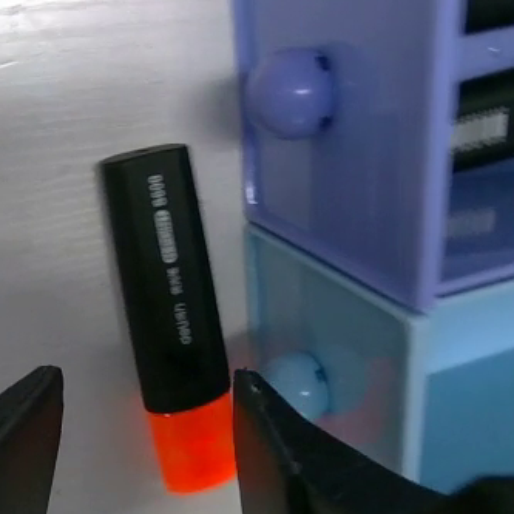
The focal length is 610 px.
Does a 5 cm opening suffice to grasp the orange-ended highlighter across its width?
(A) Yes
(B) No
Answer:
A
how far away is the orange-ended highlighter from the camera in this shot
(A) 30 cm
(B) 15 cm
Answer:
B
